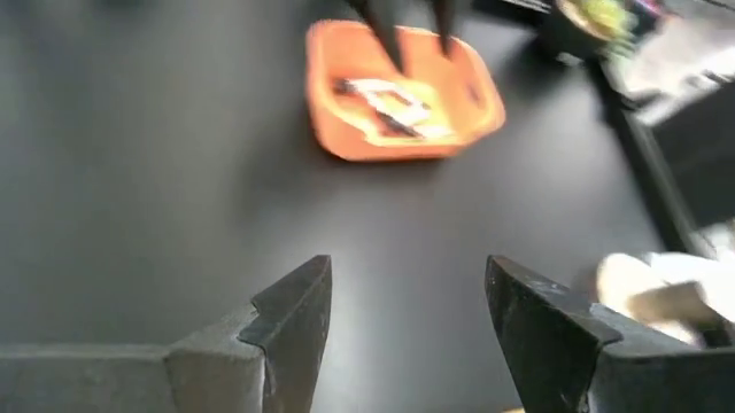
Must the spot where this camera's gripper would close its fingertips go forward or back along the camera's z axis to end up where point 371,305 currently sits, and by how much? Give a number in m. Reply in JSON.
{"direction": "forward", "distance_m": 0.169}

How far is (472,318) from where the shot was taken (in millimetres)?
302

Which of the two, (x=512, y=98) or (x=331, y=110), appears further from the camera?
(x=512, y=98)

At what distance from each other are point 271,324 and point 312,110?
0.866ft

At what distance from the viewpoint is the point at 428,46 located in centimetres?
35.2

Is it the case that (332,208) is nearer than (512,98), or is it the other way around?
(332,208)

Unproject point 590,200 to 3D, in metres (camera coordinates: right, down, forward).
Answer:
(0.251, -0.009, 0.419)

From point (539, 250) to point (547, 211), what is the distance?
1.93 inches

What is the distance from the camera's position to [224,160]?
0.285m

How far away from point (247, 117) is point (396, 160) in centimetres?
13.3

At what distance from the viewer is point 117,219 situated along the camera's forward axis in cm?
24.5

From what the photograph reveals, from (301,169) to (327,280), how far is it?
0.708ft

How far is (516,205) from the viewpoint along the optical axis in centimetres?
37.2

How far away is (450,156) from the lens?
1.200ft

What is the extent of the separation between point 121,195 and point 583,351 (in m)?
0.280

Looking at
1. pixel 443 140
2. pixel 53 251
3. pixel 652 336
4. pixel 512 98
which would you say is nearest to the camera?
pixel 652 336

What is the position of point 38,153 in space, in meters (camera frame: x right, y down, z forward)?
(-0.218, -0.036, 0.244)

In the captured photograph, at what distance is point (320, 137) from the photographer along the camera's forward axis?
305mm

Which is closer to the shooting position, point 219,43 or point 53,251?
point 53,251

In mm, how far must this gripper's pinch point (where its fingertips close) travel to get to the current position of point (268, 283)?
175

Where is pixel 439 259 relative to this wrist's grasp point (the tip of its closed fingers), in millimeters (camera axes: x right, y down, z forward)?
(49, 25, 205)

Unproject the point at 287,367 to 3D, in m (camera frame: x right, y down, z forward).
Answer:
(-0.015, 0.030, 0.070)

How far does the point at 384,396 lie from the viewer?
10.07 inches

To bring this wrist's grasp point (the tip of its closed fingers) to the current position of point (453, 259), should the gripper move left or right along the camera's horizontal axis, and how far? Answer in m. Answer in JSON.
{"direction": "right", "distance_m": 0.061}

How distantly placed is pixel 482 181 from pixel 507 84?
0.509 ft

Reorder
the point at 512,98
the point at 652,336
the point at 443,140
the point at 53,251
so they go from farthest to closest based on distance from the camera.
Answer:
the point at 512,98
the point at 443,140
the point at 53,251
the point at 652,336

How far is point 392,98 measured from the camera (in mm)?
365
